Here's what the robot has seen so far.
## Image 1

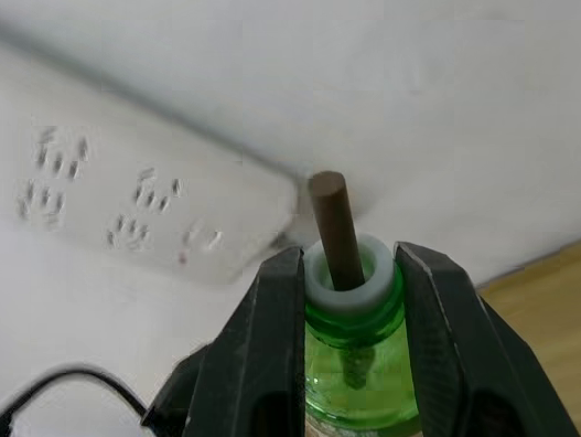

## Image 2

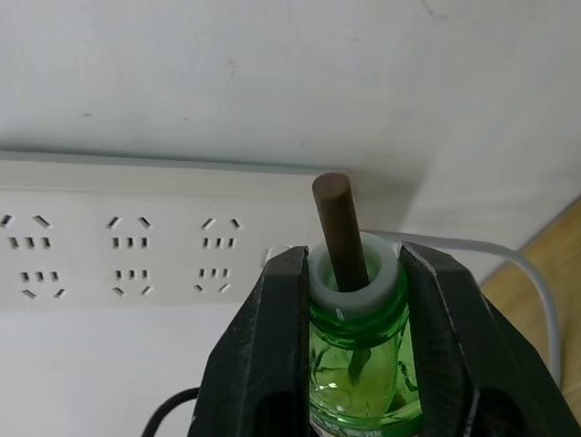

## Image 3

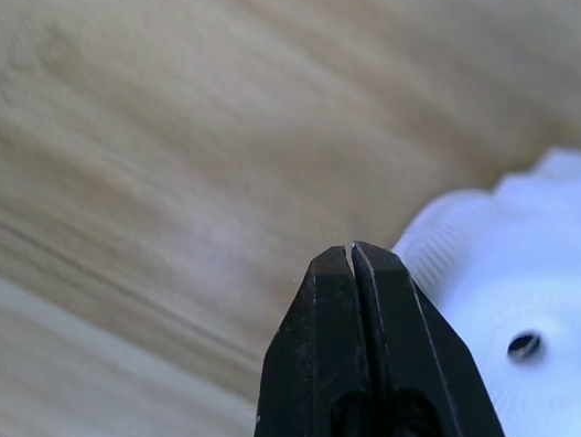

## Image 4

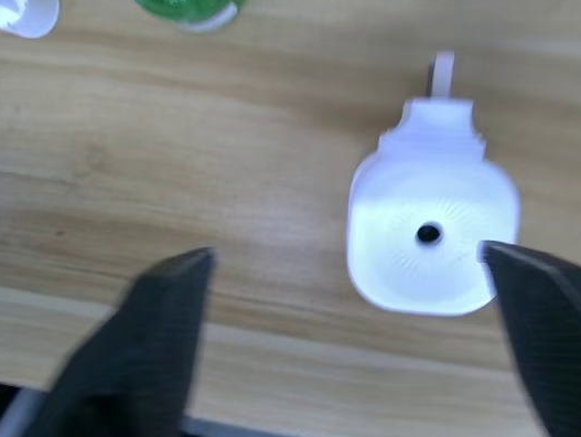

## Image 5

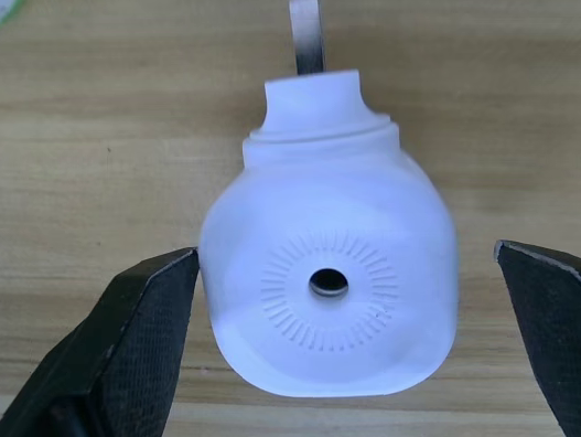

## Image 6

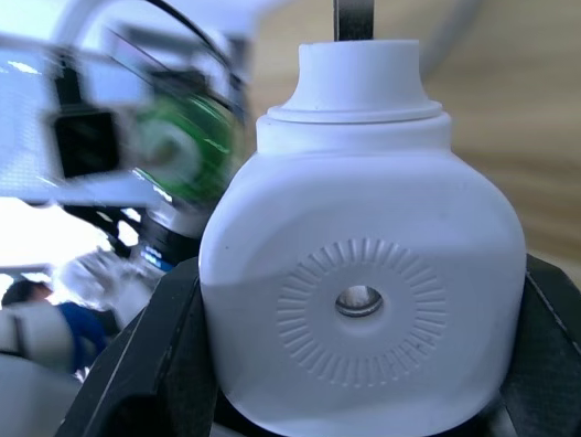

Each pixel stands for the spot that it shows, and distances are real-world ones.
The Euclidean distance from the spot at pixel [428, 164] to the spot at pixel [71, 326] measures 37.7 cm.
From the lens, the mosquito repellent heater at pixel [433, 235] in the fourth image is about 13.6 cm away.
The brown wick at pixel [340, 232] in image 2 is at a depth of 8.1 cm.
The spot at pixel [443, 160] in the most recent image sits 6.8 cm from the camera.
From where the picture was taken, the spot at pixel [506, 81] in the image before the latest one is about 10.7 cm away.
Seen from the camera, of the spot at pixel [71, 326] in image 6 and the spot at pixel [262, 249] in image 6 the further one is the spot at pixel [71, 326] in image 6.
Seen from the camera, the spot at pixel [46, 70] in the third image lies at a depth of 12.9 cm.
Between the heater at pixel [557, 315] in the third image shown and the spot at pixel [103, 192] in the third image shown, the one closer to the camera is the heater at pixel [557, 315] in the third image shown.
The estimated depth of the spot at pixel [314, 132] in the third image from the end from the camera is 17.4 cm.
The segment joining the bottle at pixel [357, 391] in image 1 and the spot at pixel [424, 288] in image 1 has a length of 3.0 cm.
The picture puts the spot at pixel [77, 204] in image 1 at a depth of 21.3 cm.
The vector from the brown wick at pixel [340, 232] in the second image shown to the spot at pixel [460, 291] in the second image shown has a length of 2.4 cm.
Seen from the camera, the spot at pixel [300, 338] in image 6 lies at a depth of 7.9 cm.
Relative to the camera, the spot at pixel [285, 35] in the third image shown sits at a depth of 12.0 cm.
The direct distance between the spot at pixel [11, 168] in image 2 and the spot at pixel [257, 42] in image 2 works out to 11.6 cm.
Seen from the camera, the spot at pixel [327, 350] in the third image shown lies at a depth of 6.2 cm.
